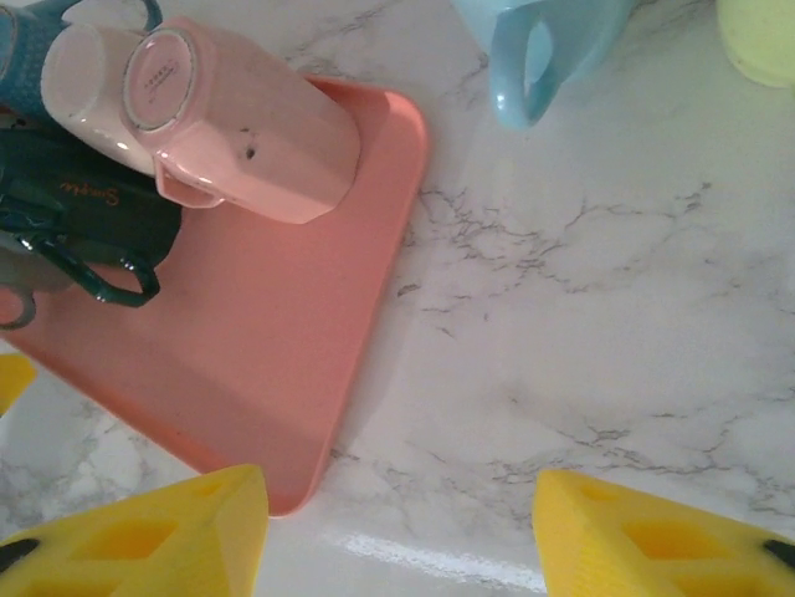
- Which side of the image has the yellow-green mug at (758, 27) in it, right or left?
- right
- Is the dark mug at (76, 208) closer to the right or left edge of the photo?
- left
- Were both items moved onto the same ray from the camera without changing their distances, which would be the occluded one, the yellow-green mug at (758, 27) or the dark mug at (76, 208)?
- the dark mug
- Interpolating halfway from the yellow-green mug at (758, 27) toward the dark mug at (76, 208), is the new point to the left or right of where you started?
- left
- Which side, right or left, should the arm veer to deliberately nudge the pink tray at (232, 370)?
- left
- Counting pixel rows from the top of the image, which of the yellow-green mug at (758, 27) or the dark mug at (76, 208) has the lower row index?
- the yellow-green mug
